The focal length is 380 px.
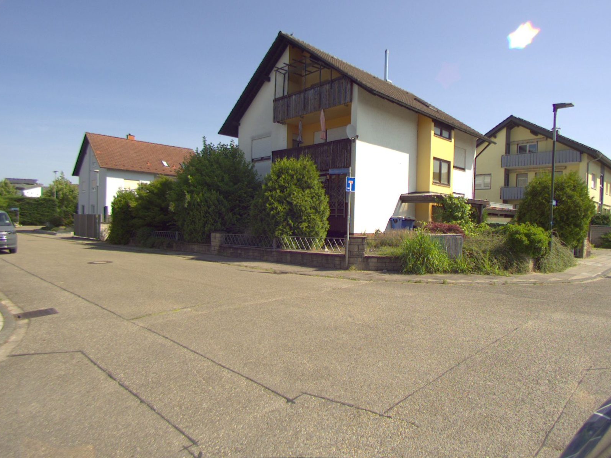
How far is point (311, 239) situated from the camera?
14828mm

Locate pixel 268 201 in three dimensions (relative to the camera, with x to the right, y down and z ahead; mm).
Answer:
(-1424, -1017, 14626)

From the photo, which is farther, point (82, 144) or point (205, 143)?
point (82, 144)

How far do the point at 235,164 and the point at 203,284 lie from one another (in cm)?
1235

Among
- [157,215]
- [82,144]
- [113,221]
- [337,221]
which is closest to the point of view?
[337,221]

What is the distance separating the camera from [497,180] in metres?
35.2

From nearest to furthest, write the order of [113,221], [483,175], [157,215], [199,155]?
1. [199,155]
2. [157,215]
3. [113,221]
4. [483,175]

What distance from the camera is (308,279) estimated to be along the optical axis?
9874 millimetres

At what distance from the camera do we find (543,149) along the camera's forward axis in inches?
1326

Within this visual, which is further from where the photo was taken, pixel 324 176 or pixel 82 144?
pixel 82 144

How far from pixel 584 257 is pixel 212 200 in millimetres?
16431

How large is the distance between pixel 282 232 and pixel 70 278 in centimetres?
711

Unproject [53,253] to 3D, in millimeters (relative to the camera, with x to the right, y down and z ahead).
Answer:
(-10935, 1044, 16328)

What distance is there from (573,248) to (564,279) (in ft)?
16.5

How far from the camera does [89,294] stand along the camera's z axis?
748 centimetres

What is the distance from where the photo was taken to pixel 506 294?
318 inches

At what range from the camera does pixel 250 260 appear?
14450 mm

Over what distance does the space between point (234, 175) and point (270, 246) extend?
690 cm

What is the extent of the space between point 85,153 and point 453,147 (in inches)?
1685

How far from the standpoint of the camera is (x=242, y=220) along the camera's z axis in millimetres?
18786

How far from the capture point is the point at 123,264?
12611 millimetres

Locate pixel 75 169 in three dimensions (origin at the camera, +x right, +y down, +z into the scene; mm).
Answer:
(-29085, -7246, 47541)

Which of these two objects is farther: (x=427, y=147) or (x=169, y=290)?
(x=427, y=147)
